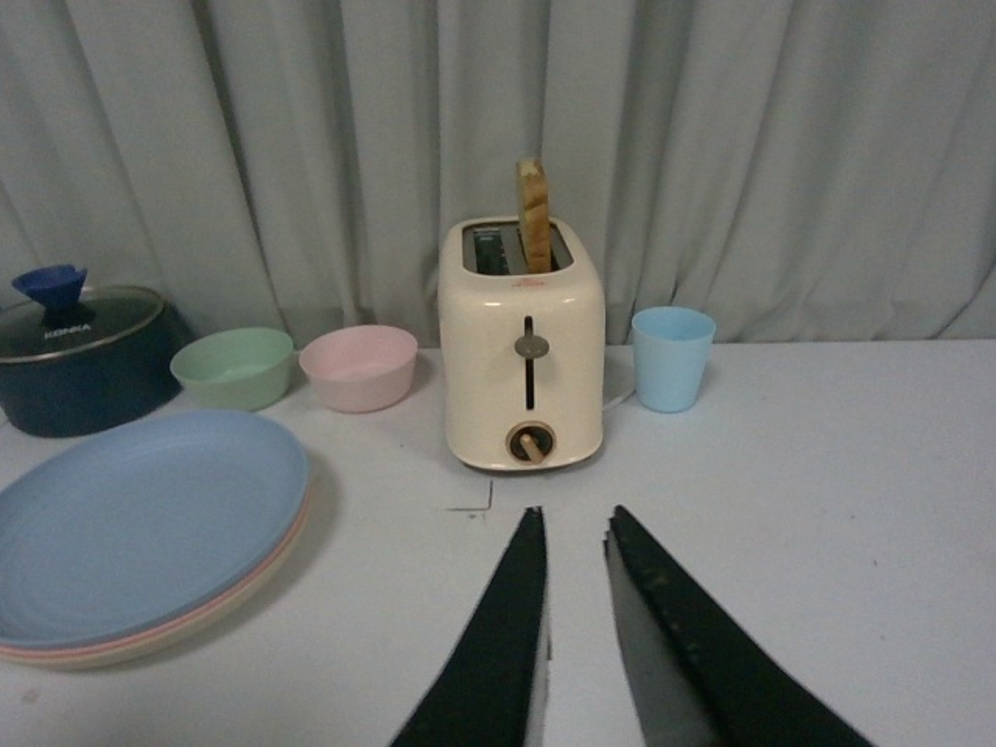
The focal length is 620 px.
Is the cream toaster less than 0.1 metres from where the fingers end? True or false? False
